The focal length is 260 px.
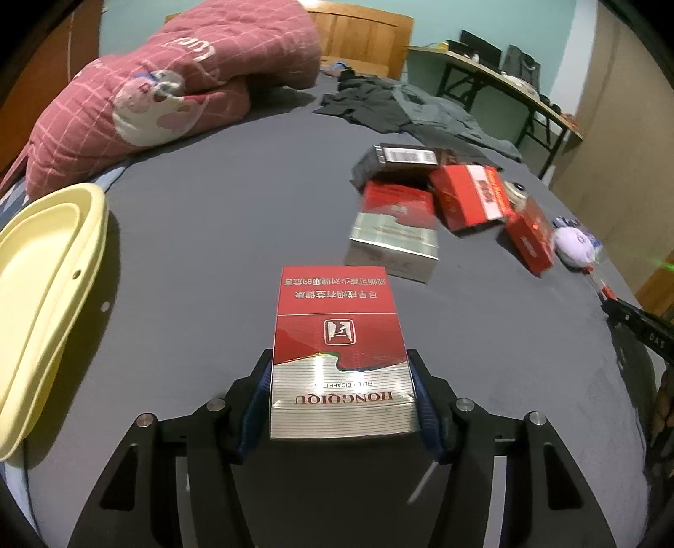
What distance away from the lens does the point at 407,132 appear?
0.37 meters

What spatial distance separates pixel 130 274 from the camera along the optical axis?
5.50 inches

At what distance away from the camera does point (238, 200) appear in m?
0.20

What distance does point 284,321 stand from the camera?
110mm

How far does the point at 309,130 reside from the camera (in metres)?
0.33

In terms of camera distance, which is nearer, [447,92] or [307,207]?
[307,207]

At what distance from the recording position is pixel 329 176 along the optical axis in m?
0.24

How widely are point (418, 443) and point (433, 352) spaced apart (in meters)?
0.05

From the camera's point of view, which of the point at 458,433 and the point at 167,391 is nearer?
the point at 458,433

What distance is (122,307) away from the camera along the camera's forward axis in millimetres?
124

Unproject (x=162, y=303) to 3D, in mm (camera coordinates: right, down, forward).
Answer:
(-109, 9, 132)

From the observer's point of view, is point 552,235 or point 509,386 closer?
point 509,386

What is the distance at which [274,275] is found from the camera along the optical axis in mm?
158

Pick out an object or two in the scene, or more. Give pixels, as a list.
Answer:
- pink quilt [169,89]
- yellow basin [46,291]

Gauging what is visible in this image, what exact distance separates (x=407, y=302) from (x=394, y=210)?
0.225 feet

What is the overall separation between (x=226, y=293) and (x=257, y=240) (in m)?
0.05

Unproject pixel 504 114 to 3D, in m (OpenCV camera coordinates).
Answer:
(1.188, -1.271, 1.301)

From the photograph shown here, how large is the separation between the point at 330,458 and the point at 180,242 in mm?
171
